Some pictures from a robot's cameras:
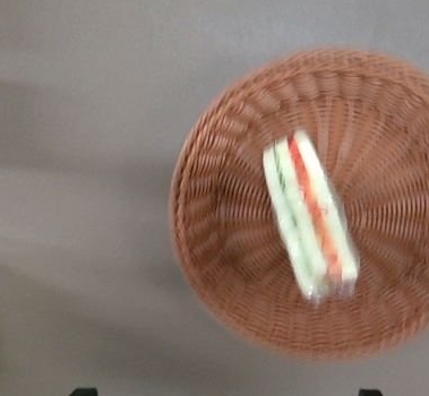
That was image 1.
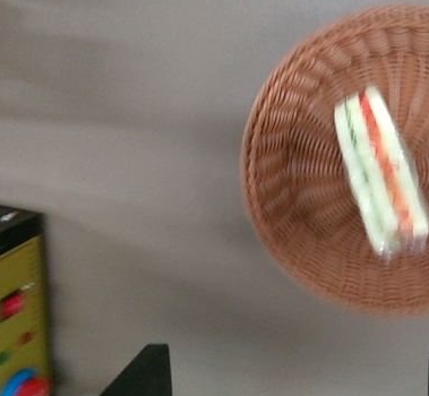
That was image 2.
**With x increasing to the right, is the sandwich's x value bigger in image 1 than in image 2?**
no

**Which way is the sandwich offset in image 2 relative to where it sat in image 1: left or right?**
right

